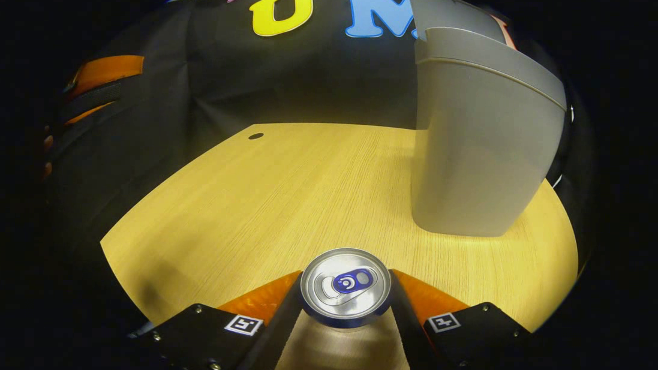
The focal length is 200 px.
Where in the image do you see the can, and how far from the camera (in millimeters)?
(345, 286), 112 millimeters

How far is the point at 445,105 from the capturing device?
0.14 metres

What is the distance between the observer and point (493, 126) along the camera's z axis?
116 millimetres

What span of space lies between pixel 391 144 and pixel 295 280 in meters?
0.43

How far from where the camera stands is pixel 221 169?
17.47 inches

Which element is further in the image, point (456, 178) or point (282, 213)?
point (282, 213)

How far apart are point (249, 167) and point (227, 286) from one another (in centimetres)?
31.8

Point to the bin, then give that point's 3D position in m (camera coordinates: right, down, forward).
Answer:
(477,135), at (0.135, -0.055, 0.132)

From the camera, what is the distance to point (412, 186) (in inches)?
11.66

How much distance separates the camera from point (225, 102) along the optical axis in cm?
66.3

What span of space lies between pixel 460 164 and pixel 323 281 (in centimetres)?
17.7

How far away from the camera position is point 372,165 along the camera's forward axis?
1.270 ft

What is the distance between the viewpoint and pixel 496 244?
19.1 centimetres

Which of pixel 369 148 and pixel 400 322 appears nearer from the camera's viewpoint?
pixel 400 322

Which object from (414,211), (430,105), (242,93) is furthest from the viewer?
(242,93)

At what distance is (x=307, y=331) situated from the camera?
0.14m

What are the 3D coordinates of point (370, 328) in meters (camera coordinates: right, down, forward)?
(0.038, 0.166, 0.138)

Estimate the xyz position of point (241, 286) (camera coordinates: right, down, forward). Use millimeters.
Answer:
(-116, 143, 192)

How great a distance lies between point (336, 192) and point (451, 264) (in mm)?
224
